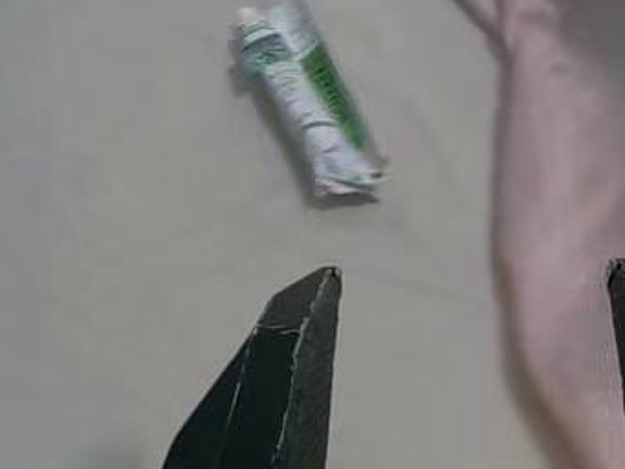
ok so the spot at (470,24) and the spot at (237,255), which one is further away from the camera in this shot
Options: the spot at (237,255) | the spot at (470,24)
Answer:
the spot at (470,24)
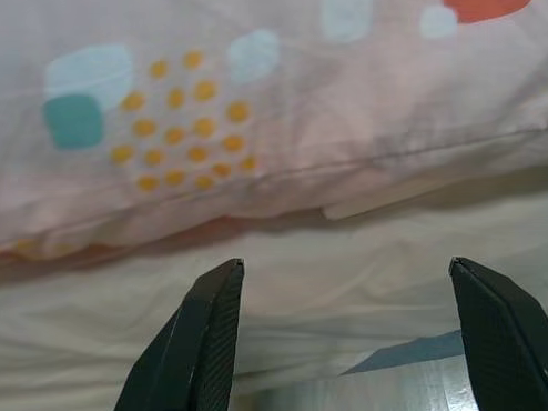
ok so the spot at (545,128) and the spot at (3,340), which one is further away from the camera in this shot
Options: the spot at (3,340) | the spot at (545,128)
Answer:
the spot at (3,340)
